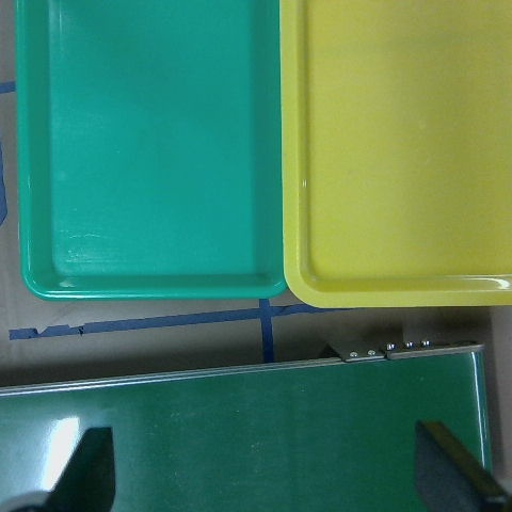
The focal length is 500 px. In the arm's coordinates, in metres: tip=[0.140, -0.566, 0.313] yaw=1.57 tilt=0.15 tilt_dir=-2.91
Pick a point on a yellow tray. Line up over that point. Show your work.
Yellow tray: pixel (421, 106)
Spot straight below the gripper: (250, 328)
Offset right in the image ≈ 0.164 m
Offset up in the image ≈ 0.203 m
Image right, in the arm's axes = (cos(yaw), sin(yaw)) = (cos(1.57), sin(1.57)) = (0.001, 1.000)
Image up, in the arm's axes = (-sin(yaw), cos(yaw)) = (-1.000, 0.001)
Move = offset right × image right + offset up × image up = 0.164 × (0.001, 1.000) + 0.203 × (-1.000, 0.001) = (-0.203, 0.164) m
Goal = tip + move = (0.140, -0.566) + (-0.203, 0.164) = (-0.063, -0.402) m
Distance to move = √((-0.203)² + 0.164²) = 0.261 m
Lined up already (within 0.02 m)? 0.261 ≥ 0.02, so no
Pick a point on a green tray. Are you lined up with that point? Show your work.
Green tray: pixel (149, 101)
Spot straight below the gripper: (250, 328)
Offset right in the image ≈ -0.089 m
Offset up in the image ≈ 0.216 m
Image right, in the arm's axes = (cos(yaw), sin(yaw)) = (cos(1.57), sin(1.57)) = (0.001, 1.000)
Image up, in the arm's axes = (-sin(yaw), cos(yaw)) = (-1.000, 0.001)
Move = offset right × image right + offset up × image up = -0.089 × (0.001, 1.000) + 0.216 × (-1.000, 0.001) = (-0.216, -0.089) m
Goal = tip + move = (0.140, -0.566) + (-0.216, -0.089) = (-0.076, -0.655) m
Distance to move = √((-0.216)² + (-0.089)²) = 0.234 m
Lined up (within 0.02 m)? 0.234 ≥ 0.02, so no
